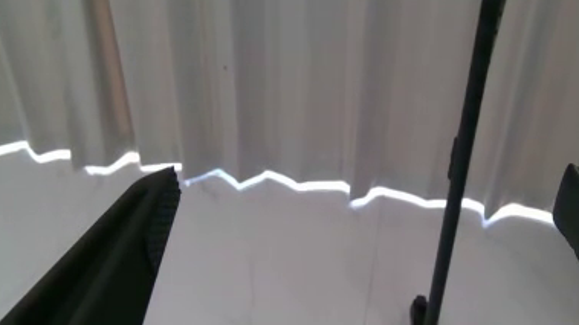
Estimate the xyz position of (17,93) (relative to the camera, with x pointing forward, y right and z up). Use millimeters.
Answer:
(1623, -841, 211)

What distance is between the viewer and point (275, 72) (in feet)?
4.79

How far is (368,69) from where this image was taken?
1376 mm

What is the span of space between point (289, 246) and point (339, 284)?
0.19 m

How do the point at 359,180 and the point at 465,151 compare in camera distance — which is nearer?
the point at 465,151

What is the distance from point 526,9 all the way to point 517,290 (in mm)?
706

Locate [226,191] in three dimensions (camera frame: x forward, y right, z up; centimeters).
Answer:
(152.4, -18.3, -9.2)

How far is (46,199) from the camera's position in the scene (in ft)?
4.82

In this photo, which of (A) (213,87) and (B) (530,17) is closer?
(B) (530,17)

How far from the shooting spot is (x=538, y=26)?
1.23m

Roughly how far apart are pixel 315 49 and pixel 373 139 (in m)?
0.32

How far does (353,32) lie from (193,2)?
17.92 inches

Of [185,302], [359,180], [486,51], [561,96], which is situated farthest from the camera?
[359,180]

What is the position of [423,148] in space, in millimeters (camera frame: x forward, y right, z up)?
(1483, 415, 40)

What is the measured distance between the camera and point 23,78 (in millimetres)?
1610

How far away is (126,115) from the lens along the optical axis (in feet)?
5.37

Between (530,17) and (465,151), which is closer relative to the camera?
(465,151)

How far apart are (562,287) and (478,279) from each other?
0.21 m

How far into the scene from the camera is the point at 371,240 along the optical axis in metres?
1.32

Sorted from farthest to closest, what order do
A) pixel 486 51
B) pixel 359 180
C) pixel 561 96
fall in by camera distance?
pixel 359 180 → pixel 561 96 → pixel 486 51

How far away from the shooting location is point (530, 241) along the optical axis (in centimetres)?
132.4

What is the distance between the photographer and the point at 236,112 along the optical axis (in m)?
1.51

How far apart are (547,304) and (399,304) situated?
361 mm
